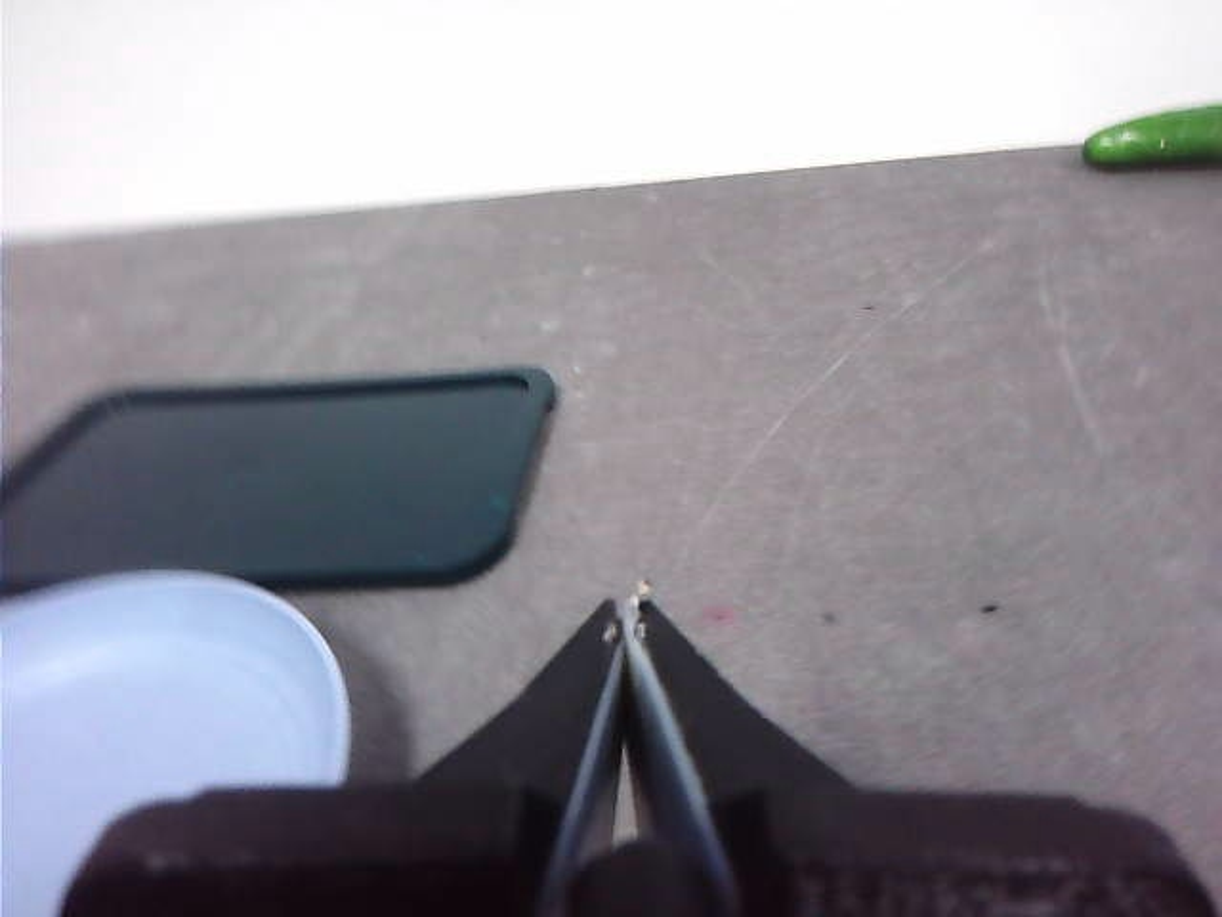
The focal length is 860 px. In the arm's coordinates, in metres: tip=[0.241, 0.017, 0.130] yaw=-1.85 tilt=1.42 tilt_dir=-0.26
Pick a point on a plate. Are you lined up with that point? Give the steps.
Plate: at (155, 709)
Going straight down, the gripper lands: below the picture
Error right in the picture ≈ -0.173 m
Error up in the picture ≈ 0.123 m
Picture right, in the arm's axes = (cos(yaw), sin(yaw)) = (cos(-1.85), sin(-1.85)) = (-0.276, -0.961)
Picture up, in the arm's axes = (-sin(yaw), cos(yaw)) = (0.961, -0.276)
Move = error right × picture right + error up × picture up = -0.173 × (-0.276, -0.961) + 0.123 × (0.961, -0.276) = (0.166, 0.132) m
Goal = tip + move = (0.241, 0.017) + (0.166, 0.132) = (0.407, 0.149) m
Distance to move = √(0.166² + 0.132²) = 0.212 m
Lined up (within 0.02 m)? 0.212 ≥ 0.02, so no
